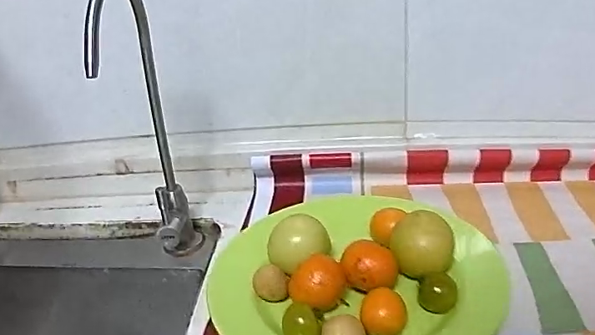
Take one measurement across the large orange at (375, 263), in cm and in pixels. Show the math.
True size ≈ 3.7 cm
Edge pixels: (343, 268), (395, 261)
Apparent size = sqrt((395 - 343)^2 + (268 - 261)^2) = 52 px
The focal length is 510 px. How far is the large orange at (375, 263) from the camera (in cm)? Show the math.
Depth = focal length * true size / apparent size = 510 * 3.7 / 52 = 36.3 cm
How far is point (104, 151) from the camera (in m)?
0.53
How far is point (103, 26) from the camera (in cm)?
46.0
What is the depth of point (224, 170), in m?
0.53
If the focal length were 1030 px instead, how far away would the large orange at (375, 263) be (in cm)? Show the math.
Depth = focal length * true size / apparent size = 1030 * 3.7 / 52 = 73.3 cm
